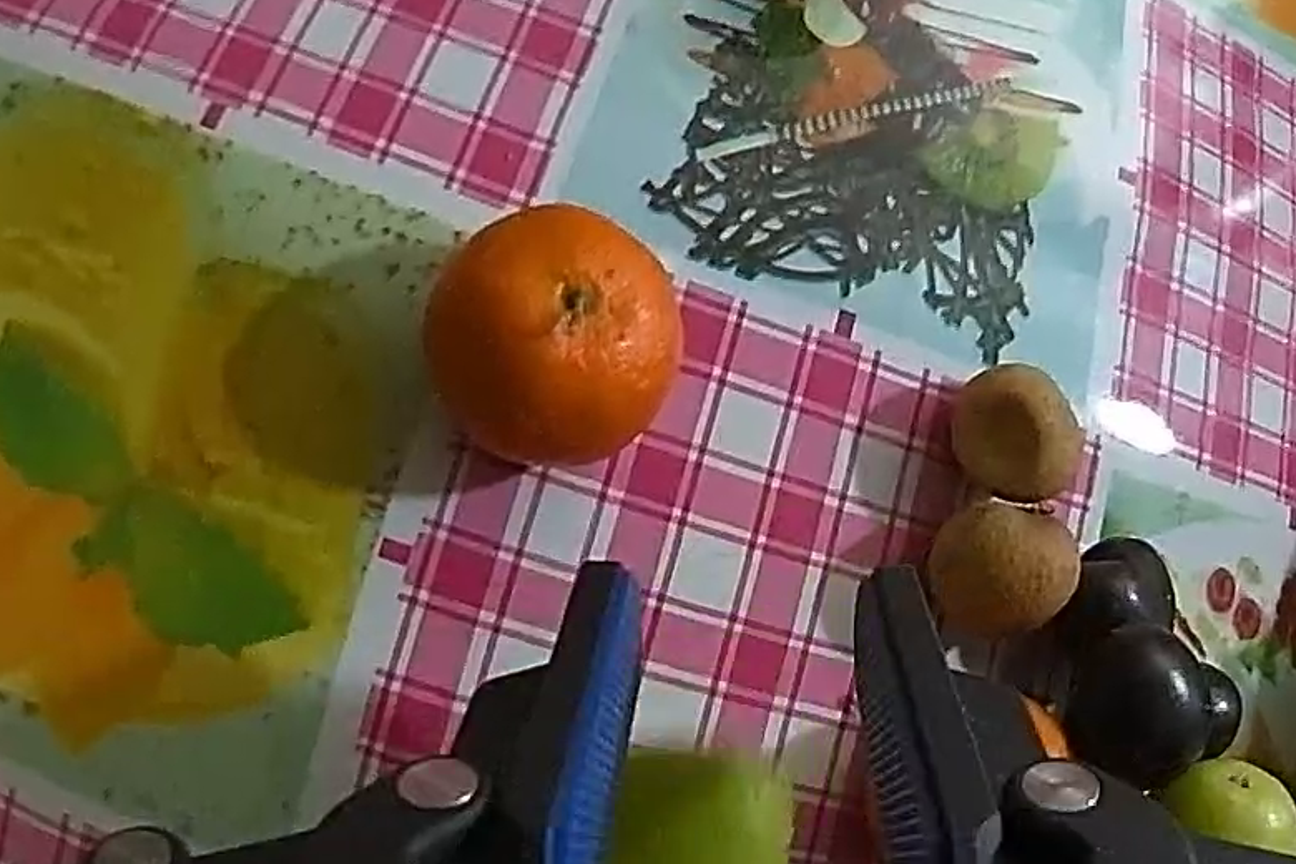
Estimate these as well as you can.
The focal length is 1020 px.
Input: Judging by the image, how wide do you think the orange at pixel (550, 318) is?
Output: Roughly 39 mm
